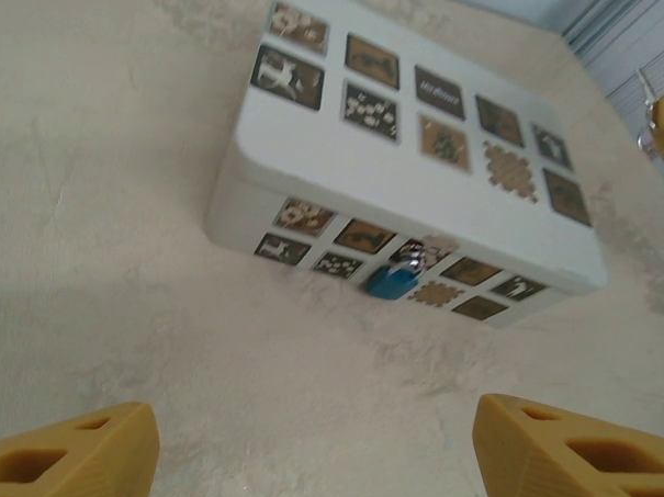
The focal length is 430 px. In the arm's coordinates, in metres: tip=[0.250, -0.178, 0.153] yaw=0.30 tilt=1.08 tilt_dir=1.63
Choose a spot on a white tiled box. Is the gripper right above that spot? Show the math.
White tiled box: at (376, 142)
Spot straight below the gripper: (193, 477)
Offset right in the image ≈ 0.059 m
Offset up in the image ≈ 0.160 m
Image right, in the arm's axes = (cos(yaw), sin(yaw)) = (cos(0.30), sin(0.30)) = (0.955, 0.296)
Image up, in the arm's axes = (-sin(yaw), cos(yaw)) = (-0.296, 0.955)
Move = offset right * image right + offset up * image up = 0.059 * (0.955, 0.296) + 0.160 * (-0.296, 0.955) = (0.009, 0.170) m
Target = tip + move = (0.250, -0.178) + (0.009, 0.170) = (0.259, -0.008) m
Distance to move = sqrt(0.009^2 + 0.170^2) = 0.170 m
Lined up (within 0.02 m)? 0.170 >= 0.02, so no
